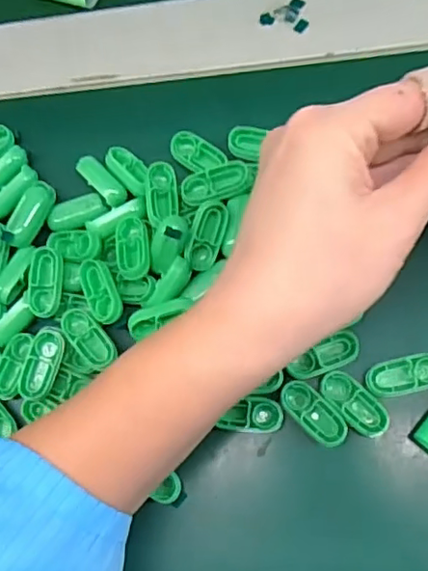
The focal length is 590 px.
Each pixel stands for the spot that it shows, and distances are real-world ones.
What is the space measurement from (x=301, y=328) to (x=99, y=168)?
16.0 cm

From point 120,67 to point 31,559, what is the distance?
263mm

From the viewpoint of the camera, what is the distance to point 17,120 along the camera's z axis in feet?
1.10

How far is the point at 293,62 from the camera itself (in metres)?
0.33

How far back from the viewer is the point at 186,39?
0.34m

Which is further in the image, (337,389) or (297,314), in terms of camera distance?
(337,389)

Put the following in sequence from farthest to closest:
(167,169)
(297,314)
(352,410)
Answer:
(167,169), (352,410), (297,314)

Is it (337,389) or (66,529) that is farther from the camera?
(337,389)

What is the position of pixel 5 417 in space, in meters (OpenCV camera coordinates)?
(-0.103, 0.065, 0.283)

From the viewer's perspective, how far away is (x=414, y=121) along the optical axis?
21.5 cm

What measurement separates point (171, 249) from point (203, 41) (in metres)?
0.13

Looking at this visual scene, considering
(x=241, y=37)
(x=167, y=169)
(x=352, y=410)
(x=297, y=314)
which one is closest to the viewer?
(x=297, y=314)

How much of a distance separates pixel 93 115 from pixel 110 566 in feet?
0.79

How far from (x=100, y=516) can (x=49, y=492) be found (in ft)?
0.07

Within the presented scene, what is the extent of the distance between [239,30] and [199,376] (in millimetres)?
219

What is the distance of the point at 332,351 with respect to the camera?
272mm

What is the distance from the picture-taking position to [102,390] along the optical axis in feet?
0.71

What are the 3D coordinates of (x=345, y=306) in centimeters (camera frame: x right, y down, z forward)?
(4.4, 0.7, 20.1)

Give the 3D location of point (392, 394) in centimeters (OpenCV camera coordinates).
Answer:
(7.9, 4.8, 26.4)

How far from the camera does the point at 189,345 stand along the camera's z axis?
8.07 inches

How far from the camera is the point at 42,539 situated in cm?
19.8

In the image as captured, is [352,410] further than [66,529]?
Yes

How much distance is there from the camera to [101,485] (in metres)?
0.20
